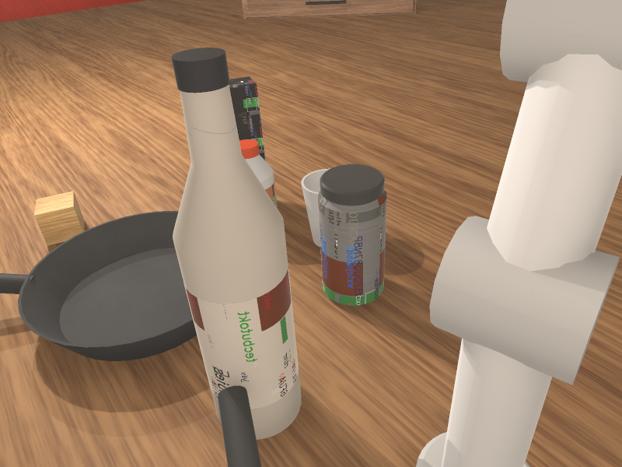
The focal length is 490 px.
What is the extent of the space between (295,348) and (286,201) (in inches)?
14.60

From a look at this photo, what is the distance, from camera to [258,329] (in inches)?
13.58

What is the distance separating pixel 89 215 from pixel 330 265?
422 millimetres

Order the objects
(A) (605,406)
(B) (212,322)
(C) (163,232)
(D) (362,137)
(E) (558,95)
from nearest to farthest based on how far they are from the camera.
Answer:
(E) (558,95) → (B) (212,322) → (A) (605,406) → (C) (163,232) → (D) (362,137)

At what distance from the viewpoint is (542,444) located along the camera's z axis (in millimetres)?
392

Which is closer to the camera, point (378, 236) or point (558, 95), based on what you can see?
point (558, 95)

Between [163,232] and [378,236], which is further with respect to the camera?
[163,232]

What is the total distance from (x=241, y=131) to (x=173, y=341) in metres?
0.292

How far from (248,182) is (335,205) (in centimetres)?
17.6

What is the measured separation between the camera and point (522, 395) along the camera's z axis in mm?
251

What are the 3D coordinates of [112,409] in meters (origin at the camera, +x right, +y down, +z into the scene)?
(-0.179, 0.158, 0.443)

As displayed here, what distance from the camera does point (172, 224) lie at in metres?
0.643

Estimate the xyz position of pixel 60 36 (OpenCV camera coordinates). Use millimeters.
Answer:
(-971, -760, 1907)

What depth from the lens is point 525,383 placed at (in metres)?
0.246

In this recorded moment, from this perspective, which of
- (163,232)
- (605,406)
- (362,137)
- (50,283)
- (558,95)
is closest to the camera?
(558,95)

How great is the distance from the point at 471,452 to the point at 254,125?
1.577ft

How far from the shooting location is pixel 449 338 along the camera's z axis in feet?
1.613

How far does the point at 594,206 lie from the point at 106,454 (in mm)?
400

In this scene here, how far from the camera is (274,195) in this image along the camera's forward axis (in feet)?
2.081

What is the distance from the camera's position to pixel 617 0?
180 mm

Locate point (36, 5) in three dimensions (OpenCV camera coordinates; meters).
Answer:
(-1.307, -1.082, 2.342)

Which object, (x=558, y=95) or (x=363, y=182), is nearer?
(x=558, y=95)

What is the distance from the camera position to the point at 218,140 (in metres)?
0.289
